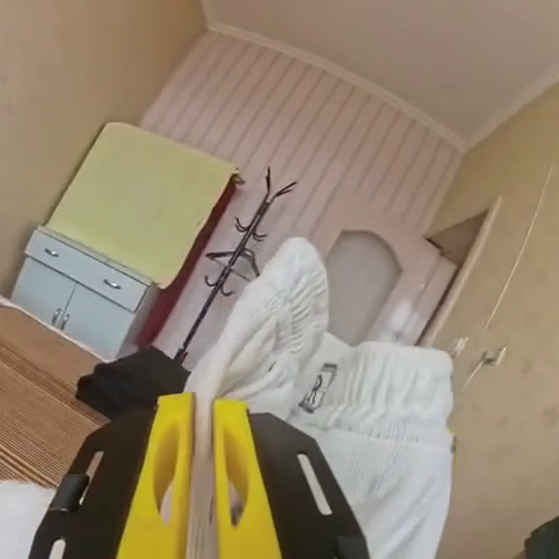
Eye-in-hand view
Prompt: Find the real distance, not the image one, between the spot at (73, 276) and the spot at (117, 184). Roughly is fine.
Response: approximately 2 ft

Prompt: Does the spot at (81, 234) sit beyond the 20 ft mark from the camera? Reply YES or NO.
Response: NO

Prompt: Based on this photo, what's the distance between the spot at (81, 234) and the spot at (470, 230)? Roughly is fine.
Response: approximately 9 ft

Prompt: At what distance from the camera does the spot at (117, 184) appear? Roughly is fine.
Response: approximately 8 ft

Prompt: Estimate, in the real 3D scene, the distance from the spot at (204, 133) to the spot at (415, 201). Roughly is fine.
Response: approximately 6 ft

